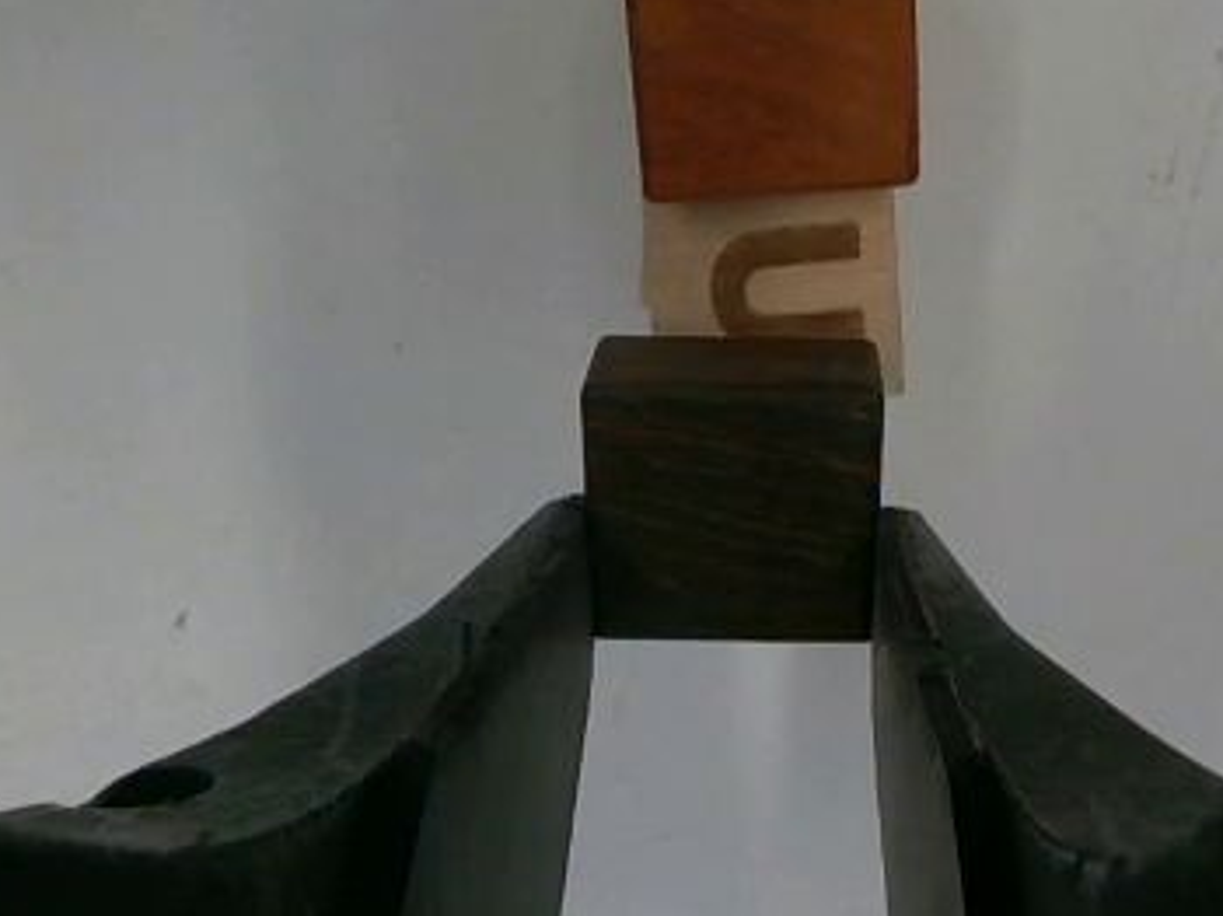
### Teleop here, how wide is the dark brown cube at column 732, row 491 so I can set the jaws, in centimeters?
3.0 centimeters

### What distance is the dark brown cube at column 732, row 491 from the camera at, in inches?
5.6 inches

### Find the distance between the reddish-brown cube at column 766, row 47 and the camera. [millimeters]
141 millimeters

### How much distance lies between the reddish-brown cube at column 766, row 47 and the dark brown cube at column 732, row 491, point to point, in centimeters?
4.6 centimeters

